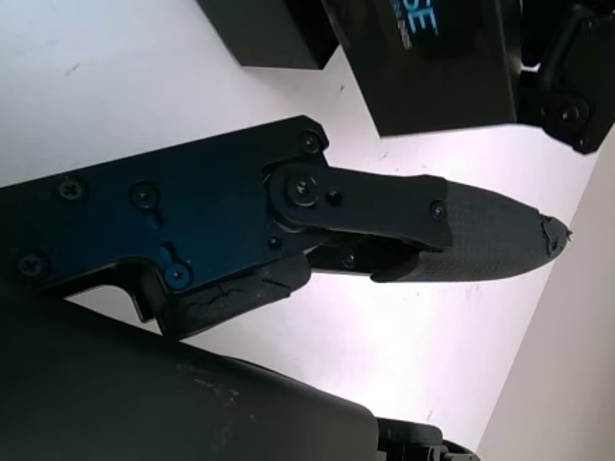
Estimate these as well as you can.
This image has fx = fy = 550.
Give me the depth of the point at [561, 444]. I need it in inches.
roughly 23.4 in
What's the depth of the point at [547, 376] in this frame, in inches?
roughly 24.4 in
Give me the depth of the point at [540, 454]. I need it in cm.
roughly 59.2 cm
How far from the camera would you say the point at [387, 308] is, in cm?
roughly 34.8 cm
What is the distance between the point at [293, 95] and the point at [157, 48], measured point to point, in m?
roughly 0.070 m
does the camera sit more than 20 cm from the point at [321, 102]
yes
